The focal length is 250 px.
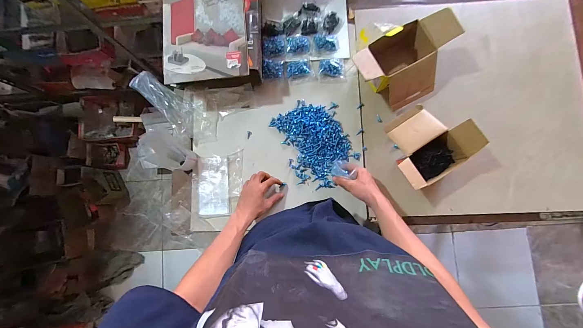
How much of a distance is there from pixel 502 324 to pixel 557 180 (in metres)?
1.078

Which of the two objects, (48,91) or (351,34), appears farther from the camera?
(48,91)

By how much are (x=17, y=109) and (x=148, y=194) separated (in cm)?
85.4

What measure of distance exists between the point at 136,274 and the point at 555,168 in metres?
1.917

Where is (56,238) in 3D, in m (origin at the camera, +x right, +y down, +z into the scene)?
(-1.284, 0.408, 1.352)

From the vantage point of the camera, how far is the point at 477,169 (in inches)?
26.01

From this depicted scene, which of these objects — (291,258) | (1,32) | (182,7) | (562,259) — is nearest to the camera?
(291,258)

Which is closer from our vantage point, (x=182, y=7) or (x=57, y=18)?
(x=182, y=7)

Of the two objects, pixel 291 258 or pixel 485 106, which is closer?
pixel 291 258

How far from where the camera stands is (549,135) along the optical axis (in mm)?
661

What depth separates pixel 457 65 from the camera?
700 millimetres

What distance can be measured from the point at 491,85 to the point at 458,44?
15.3cm

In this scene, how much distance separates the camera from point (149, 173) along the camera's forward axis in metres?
1.457

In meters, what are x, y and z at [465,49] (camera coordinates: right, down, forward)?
(0.499, -0.328, 0.708)

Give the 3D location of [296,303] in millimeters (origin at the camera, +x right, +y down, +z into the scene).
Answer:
(5, 132, 234)

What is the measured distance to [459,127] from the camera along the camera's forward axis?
1.901 ft

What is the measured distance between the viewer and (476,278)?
1309 mm

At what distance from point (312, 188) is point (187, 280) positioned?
374mm

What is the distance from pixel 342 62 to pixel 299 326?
0.664 m

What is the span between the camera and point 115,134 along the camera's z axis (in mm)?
1448

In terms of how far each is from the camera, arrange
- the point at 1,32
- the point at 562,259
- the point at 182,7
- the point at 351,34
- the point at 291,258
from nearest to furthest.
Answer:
the point at 291,258, the point at 182,7, the point at 351,34, the point at 1,32, the point at 562,259

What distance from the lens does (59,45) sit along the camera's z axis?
109.5cm

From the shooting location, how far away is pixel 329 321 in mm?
219
